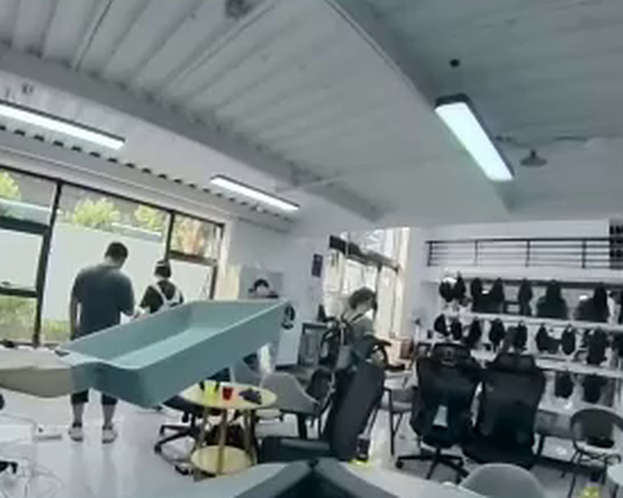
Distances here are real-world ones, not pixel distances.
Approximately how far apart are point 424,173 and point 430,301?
2.702 metres

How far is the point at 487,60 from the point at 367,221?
3188 millimetres

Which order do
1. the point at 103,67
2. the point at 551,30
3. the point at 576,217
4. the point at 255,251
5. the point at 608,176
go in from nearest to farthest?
the point at 551,30 → the point at 103,67 → the point at 608,176 → the point at 576,217 → the point at 255,251

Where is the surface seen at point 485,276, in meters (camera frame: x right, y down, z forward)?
(1.858, 0.261, 3.439)

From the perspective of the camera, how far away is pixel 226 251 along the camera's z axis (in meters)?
5.382

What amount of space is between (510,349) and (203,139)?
356.3cm

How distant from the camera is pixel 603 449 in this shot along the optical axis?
1.951 meters

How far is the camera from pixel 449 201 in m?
4.288

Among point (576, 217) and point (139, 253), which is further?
point (139, 253)

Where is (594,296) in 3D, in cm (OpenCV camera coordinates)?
(262.5, 37.2, 263.8)

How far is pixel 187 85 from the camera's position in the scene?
2563mm

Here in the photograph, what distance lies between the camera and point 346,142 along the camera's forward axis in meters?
3.240

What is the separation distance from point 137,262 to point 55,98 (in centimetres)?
258.1

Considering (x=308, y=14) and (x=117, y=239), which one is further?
(x=117, y=239)

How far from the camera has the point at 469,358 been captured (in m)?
2.423

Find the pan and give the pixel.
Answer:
(178, 349)

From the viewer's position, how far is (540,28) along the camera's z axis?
1545 millimetres

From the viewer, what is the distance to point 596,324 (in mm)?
2553
